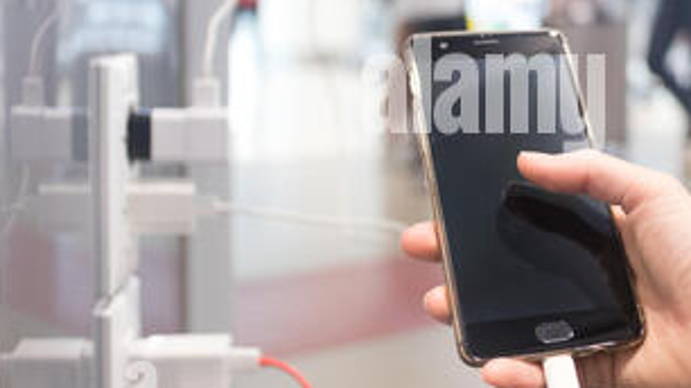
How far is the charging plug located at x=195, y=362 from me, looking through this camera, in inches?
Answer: 29.5 inches
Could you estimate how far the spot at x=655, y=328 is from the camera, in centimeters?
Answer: 67.6 centimeters
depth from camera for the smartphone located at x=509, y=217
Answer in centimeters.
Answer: 66.9 centimeters
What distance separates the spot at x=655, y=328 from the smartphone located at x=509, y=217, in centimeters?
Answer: 8.4 centimeters
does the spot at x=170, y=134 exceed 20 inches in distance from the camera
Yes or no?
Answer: Yes
